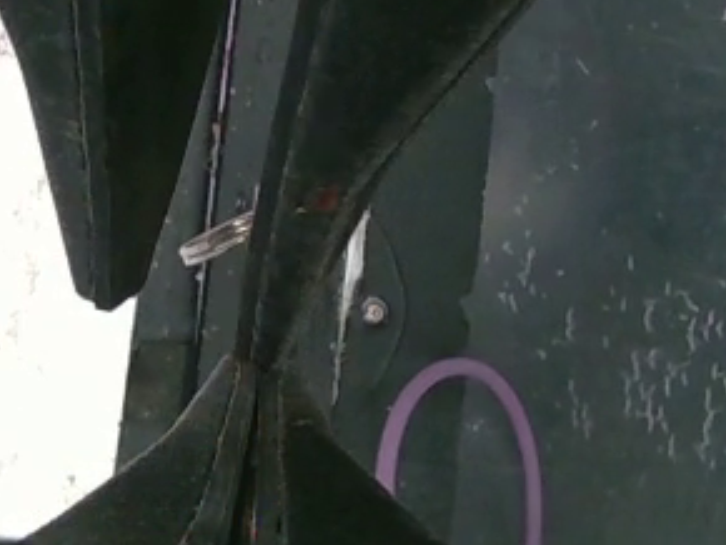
how far away is point (592, 311) from the camera in this shot 18.8 inches
Estimate the camera's range to point (431, 136). 17.6 inches
Looking at this photo, what's the depth of point (276, 448)? 4.1 inches
How far does point (289, 486) sit from point (276, 448)? 0.4 inches
Please report the distance between the lens and point (439, 58). 3.0 inches
For point (687, 158) and point (289, 486), whose distance to the camera is larger? Point (687, 158)
Based on this photo, what's the distance between point (439, 58) and point (592, 311)? 16.4 inches
Please report the distance between the lens and point (334, 51). 3.1 inches
